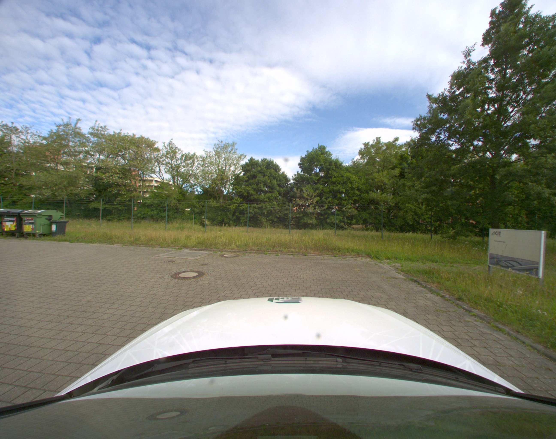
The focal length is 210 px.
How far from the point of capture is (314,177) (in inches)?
1037

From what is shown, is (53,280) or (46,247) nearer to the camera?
(53,280)

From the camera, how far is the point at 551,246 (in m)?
10.1

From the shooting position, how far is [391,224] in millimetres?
25111

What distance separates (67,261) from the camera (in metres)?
6.15

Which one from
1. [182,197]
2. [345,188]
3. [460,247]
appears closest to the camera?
[460,247]

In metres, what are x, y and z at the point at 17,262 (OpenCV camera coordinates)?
(-7.42, 1.23, 5.83)

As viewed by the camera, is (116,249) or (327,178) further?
(327,178)

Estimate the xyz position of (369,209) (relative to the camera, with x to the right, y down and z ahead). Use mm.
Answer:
(10868, -1102, 25968)

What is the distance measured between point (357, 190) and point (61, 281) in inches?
973

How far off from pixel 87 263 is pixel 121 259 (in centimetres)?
76

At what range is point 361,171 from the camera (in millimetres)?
26185

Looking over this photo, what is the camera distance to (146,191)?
3005 cm

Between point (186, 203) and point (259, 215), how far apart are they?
1249 cm

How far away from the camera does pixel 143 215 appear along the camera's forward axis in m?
27.4

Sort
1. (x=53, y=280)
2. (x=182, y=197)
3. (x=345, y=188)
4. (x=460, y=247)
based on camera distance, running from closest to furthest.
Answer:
(x=53, y=280), (x=460, y=247), (x=345, y=188), (x=182, y=197)

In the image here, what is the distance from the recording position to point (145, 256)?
7.19m

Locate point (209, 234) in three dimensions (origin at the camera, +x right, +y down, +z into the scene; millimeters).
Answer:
(-4384, 963, 12612)

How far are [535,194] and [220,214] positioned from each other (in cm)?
2710

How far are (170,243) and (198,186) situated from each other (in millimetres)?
21277

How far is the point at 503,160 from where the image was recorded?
10.6 meters

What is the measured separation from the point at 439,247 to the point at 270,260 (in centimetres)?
832

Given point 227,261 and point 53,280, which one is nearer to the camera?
point 53,280
